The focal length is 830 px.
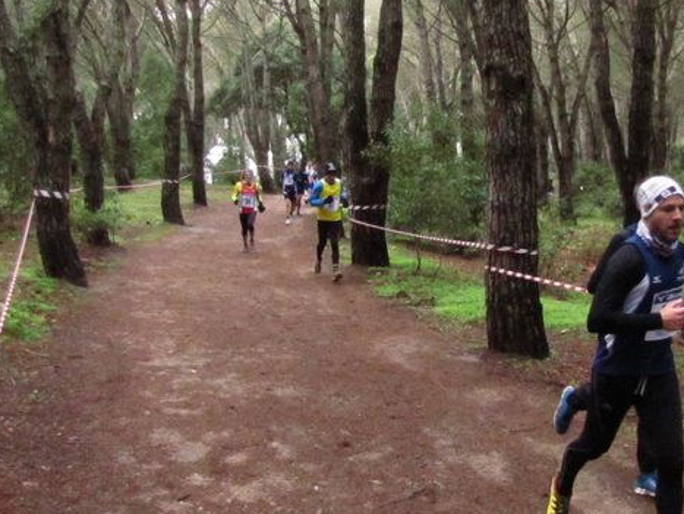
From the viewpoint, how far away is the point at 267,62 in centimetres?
4065

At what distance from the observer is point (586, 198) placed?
31.0 metres

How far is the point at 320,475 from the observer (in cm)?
565

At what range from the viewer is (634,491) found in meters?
5.27

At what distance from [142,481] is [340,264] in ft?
33.0

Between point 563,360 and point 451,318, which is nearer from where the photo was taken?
point 563,360

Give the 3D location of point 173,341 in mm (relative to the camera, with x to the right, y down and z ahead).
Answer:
(-1844, 946, 9449)

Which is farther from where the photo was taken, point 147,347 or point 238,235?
point 238,235

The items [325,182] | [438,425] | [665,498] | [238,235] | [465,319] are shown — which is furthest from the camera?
[238,235]

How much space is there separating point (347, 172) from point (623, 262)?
432 inches

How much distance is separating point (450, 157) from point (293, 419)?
30.6ft

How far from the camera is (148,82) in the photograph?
3797cm

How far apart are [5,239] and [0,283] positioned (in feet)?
13.9

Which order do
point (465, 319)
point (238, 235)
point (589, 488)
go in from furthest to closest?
point (238, 235), point (465, 319), point (589, 488)

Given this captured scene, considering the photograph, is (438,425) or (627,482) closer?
(627,482)

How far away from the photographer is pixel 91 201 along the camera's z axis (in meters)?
18.3

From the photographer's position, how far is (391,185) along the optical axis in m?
15.4

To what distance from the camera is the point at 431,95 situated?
95.8ft

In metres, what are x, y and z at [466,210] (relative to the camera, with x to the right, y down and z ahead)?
(2.48, -0.93, 16.33)

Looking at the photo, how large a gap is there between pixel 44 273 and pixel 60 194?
45.6 inches

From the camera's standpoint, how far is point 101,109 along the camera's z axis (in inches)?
981

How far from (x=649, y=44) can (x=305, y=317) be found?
6.74 meters

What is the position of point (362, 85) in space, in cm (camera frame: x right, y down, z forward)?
(37, -294, 1443)
